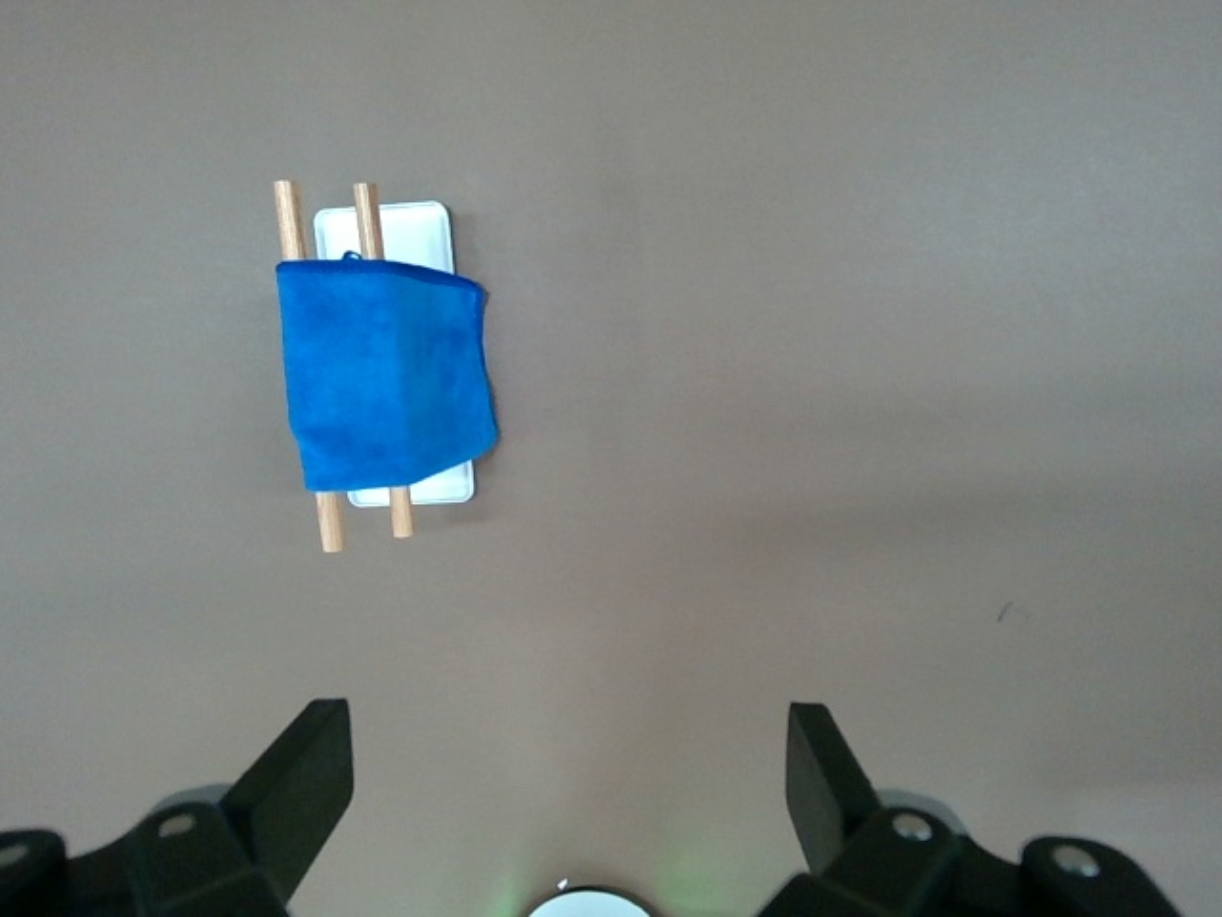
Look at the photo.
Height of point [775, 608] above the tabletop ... 0.0 cm.
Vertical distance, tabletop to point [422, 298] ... 7.6 cm.
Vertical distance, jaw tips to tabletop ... 45.4 cm.
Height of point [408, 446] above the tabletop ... 10.6 cm.
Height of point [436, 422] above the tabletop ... 7.6 cm.
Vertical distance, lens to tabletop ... 60.5 cm.
